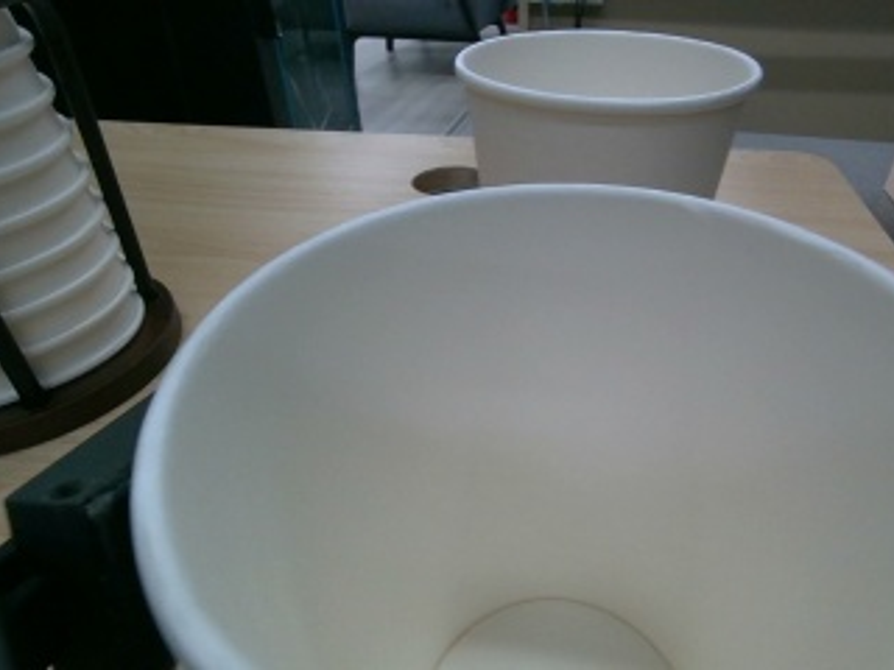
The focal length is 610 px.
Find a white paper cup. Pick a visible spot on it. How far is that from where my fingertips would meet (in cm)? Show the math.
Where the fingertips would meet: at (577, 369), depth ≈ 11.2 cm
White paper cup: at (602, 104), depth ≈ 14.7 cm
Ahead = object depth - fingertip depth = 14.7 - 11.2 = 3.5 cm
Right of the fingertips ≈ 0.9 cm
Down from the fingertips ≈ -6.2 cm
Distance = √(ahead² + right² + down²) = √(3.5² + 0.9² + (-6.2)²) = 7.2 cm
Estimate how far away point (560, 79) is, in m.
0.22
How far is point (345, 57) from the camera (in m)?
1.97
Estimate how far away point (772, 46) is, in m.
1.40
